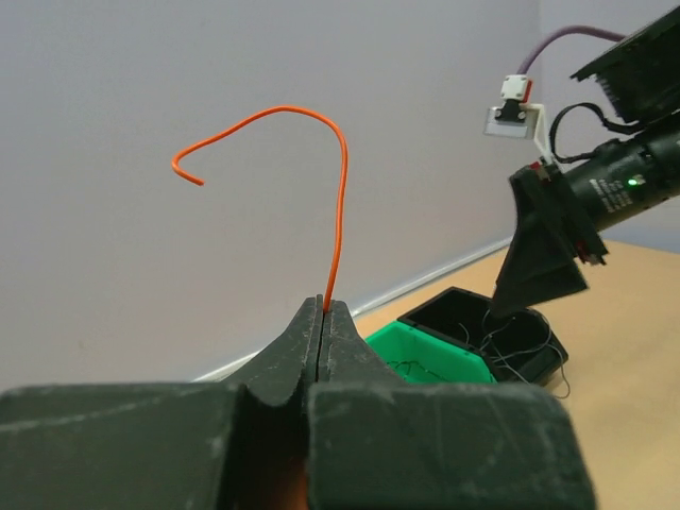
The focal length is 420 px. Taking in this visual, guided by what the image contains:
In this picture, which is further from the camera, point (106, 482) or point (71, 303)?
point (71, 303)

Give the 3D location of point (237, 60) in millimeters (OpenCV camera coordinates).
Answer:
(-146, -278, 571)

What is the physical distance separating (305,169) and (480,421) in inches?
25.94

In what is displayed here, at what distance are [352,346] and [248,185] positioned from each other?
56.7 cm

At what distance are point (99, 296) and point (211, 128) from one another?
0.919 ft

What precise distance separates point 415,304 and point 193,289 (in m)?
0.38

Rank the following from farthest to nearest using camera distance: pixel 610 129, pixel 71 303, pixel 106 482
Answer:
pixel 71 303 → pixel 610 129 → pixel 106 482

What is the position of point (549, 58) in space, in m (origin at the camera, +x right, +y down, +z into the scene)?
(0.431, -0.421, 0.858)

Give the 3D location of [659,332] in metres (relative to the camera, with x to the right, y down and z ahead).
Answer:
(0.432, 0.097, 0.562)

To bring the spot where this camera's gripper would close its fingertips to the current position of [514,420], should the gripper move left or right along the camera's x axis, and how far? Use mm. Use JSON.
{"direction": "right", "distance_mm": 19}

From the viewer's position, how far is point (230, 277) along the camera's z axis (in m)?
0.65

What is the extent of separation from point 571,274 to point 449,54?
57.8cm

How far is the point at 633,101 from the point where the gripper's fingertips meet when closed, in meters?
0.28

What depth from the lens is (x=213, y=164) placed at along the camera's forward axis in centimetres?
59.4

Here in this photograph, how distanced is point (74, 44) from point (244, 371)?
56.0 cm

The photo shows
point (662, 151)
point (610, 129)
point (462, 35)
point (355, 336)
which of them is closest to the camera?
point (355, 336)

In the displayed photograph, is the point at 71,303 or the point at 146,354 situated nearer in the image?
the point at 71,303

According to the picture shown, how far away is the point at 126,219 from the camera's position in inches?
21.96

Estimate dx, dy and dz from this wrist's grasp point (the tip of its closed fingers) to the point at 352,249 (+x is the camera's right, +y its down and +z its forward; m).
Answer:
(0.022, -0.038, 0.605)

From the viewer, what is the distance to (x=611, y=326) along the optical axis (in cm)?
59.3

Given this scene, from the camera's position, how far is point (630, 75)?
28.7cm

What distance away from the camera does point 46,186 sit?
0.50m

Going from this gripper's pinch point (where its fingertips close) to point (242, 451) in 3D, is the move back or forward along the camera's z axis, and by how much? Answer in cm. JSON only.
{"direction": "back", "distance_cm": 10.7}

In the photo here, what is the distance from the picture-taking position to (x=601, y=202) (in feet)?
1.02

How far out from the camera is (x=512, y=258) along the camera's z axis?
336 mm

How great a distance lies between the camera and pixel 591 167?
318 millimetres
